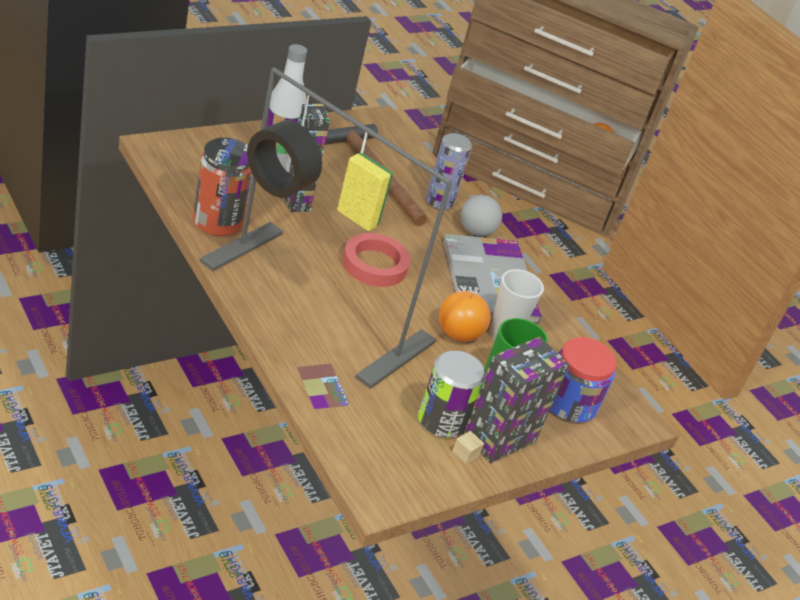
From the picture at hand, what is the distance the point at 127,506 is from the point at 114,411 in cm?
26.2

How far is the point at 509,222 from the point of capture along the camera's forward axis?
138.13 inches

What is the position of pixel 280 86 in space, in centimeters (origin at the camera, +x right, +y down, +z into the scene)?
(-20.2, -36.0, 205.3)

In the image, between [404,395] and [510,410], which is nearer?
[510,410]

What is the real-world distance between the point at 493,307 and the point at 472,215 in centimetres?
20.0

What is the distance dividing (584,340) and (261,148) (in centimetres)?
55.7

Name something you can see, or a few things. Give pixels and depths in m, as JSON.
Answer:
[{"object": "cube", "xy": [467, 447], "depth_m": 1.698}, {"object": "jar", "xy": [584, 379], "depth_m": 1.769}]

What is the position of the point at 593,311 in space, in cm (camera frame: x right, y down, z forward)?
(52.2, 3.1, 327.9)

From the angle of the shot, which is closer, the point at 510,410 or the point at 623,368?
the point at 510,410

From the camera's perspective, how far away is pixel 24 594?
7.389 feet

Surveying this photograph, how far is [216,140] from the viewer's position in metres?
1.92

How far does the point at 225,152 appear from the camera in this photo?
190.5cm

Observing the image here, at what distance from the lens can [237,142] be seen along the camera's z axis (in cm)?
193.2

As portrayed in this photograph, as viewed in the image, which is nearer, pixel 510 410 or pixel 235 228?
pixel 510 410

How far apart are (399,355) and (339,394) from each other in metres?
0.12

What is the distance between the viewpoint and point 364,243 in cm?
201.7

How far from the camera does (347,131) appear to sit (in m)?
2.25

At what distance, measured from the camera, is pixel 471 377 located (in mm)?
1686
